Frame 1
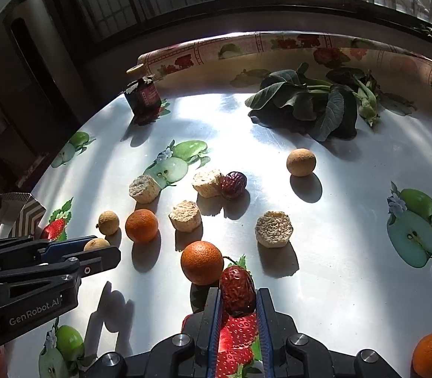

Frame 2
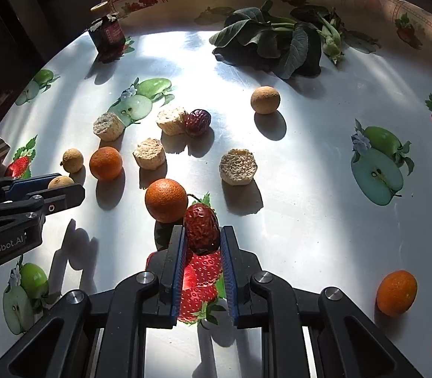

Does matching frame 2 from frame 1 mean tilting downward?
Yes.

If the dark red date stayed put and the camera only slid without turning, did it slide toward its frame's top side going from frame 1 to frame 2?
No.

